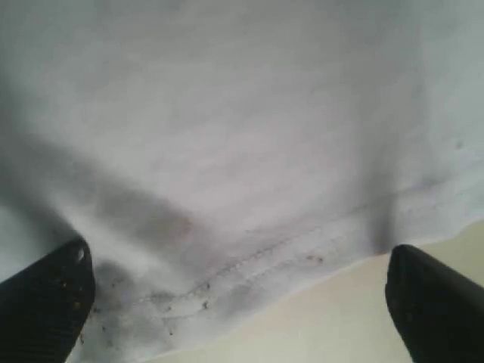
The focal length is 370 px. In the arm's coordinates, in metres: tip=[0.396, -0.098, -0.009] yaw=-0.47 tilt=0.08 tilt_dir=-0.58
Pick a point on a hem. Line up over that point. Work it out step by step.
Hem: pixel (249, 265)
Spot straight below the gripper: (235, 240)
Offset right in the picture ≈ 0.005 m
Offset up in the picture ≈ -0.011 m
Picture right, in the arm's axes = (cos(yaw), sin(yaw)) = (cos(-0.47), sin(-0.47)) = (0.892, -0.453)
Picture up, in the arm's axes = (-sin(yaw), cos(yaw)) = (0.453, 0.892)
Move = offset right × picture right + offset up × picture up = 0.005 × (0.892, -0.453) + (-0.011) × (0.453, 0.892) = (-0.001, -0.012) m
Target = tip + move = (0.396, -0.098) + (-0.001, -0.012) = (0.395, -0.110) m
Distance to move = √((-0.001)² + (-0.012)²) = 0.012 m
Lined up to begin with (within 0.02 m)? 0.012 < 0.02, so yes
